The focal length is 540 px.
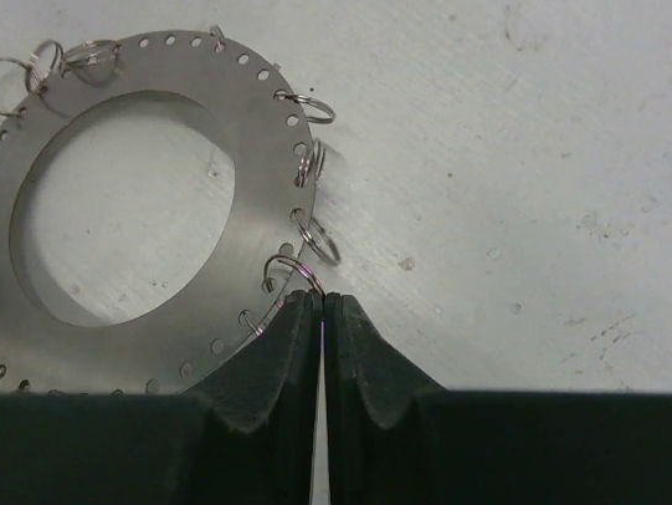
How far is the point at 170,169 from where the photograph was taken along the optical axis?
0.676 ft

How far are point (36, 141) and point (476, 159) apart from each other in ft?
0.554

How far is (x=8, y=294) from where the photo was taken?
0.189m

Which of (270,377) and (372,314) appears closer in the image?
(270,377)

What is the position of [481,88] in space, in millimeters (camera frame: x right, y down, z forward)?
(59, -66, 216)

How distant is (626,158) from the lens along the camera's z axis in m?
0.212

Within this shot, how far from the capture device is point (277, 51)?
0.216m

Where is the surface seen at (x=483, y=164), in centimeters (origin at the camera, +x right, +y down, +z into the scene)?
(5.8, -3.4, 21.0)

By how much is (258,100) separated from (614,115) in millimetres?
142

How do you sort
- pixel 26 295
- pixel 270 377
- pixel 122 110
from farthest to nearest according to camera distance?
pixel 122 110 → pixel 26 295 → pixel 270 377

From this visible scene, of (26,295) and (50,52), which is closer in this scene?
(26,295)

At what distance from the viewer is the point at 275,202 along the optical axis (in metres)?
0.187

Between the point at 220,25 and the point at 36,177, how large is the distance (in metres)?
0.094

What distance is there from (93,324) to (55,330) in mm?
14

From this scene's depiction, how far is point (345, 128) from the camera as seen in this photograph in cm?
21.1

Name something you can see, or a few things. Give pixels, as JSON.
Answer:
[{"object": "keyring", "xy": [304, 168]}]

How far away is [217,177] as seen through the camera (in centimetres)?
20.6

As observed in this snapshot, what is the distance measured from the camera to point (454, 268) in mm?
203
